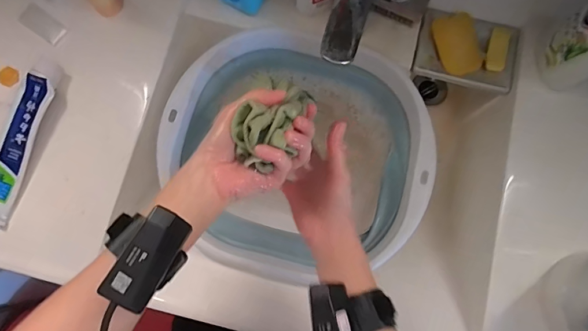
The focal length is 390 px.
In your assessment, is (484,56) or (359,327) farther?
(484,56)

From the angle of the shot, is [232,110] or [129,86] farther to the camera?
[129,86]

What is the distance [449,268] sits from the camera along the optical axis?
538 mm

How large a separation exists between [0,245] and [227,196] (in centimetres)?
34.6

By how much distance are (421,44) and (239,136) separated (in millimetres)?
345

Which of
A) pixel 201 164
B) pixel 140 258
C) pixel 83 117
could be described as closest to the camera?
pixel 140 258

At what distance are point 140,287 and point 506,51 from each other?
547 millimetres

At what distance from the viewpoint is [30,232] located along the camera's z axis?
500mm

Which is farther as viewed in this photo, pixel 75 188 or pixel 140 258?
pixel 75 188

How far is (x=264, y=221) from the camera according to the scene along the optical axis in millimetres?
514

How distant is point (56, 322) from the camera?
27.4 centimetres

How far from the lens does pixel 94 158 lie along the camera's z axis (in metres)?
0.546

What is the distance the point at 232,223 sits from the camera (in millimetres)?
512

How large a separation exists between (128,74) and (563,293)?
0.622 metres

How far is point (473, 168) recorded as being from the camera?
22.39 inches

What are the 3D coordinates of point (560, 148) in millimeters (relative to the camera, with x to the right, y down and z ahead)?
(407, -26, 587)

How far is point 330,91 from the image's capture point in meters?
0.589

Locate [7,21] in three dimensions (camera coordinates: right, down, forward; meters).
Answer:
(-0.396, -0.199, 0.532)

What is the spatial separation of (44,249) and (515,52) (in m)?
0.698

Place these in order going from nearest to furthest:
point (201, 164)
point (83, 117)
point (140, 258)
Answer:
point (140, 258), point (201, 164), point (83, 117)

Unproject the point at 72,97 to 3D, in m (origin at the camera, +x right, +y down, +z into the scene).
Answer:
(-0.297, -0.091, 0.516)

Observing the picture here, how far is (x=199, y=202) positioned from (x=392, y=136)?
341 millimetres

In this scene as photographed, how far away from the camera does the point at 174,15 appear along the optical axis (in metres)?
0.568
